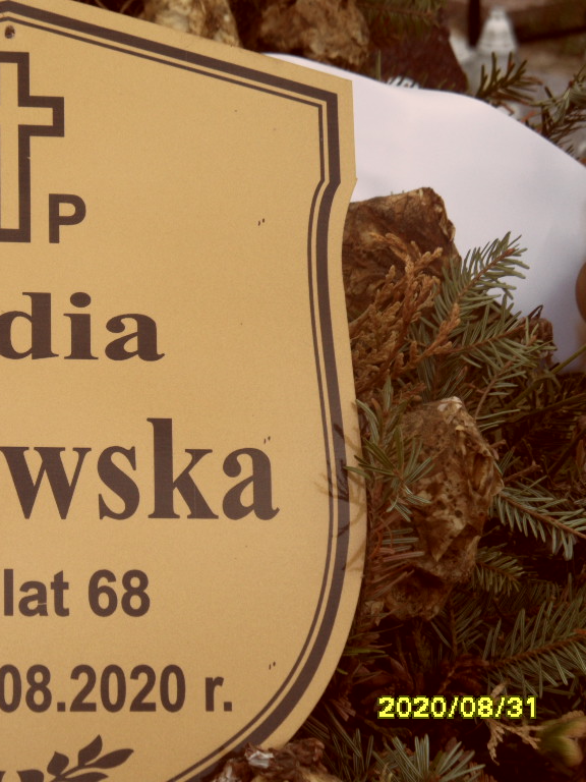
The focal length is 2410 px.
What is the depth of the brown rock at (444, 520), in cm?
76.5
